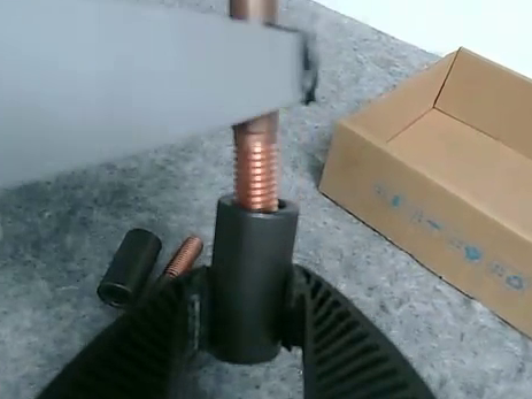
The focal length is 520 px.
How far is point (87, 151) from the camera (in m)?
0.063
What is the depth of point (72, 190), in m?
0.274
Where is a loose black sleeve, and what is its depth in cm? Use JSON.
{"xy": [129, 265], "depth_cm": 22.9}
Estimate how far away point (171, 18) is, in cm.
7.1
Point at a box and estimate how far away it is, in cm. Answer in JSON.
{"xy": [468, 208], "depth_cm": 24.0}
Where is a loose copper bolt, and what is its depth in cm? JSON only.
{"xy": [182, 255], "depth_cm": 24.6}
